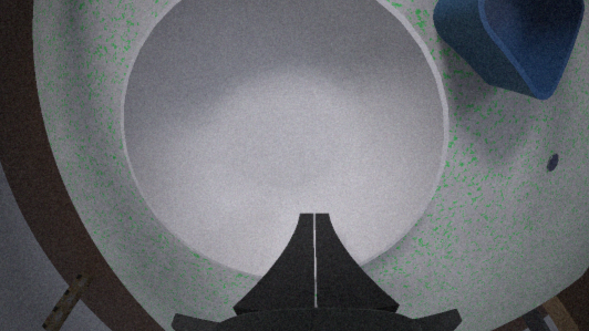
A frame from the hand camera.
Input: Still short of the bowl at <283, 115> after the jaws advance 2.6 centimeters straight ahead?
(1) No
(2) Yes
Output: (2)
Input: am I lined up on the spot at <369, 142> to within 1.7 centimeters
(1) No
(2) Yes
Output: (1)
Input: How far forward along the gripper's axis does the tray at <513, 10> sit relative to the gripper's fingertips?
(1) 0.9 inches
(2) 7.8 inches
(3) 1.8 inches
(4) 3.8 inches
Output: (3)
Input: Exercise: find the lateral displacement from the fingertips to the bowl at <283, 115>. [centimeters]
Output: left by 1.7 centimeters
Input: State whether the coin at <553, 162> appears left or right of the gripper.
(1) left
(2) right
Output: (2)
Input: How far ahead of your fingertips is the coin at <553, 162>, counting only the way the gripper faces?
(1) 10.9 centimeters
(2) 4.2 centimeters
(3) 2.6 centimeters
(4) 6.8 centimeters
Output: (2)
